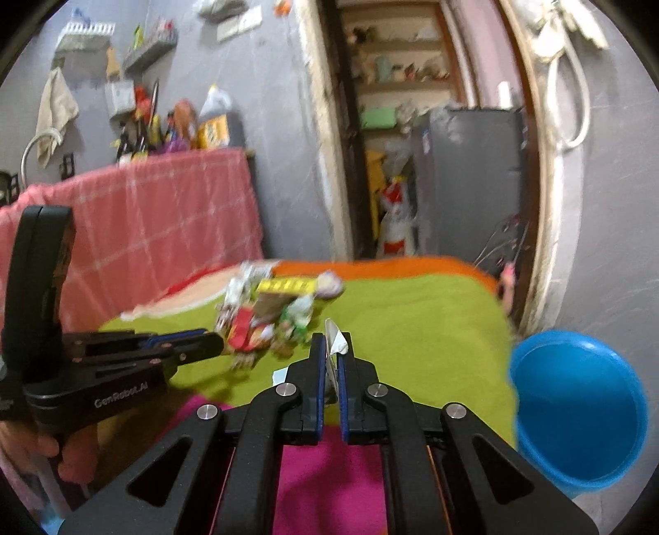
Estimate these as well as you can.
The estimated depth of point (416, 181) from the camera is 133.8 centimeters.
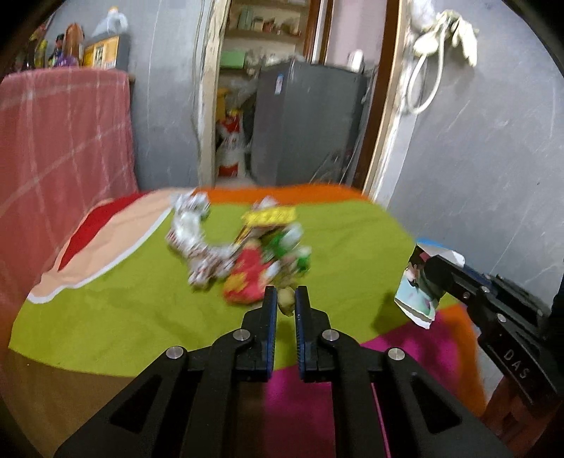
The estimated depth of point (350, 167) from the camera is 105.6 centimeters.
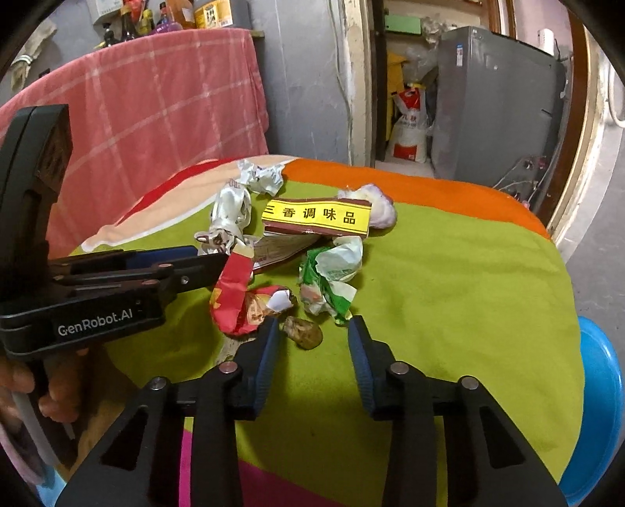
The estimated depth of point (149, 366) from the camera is 10.9 centimeters.
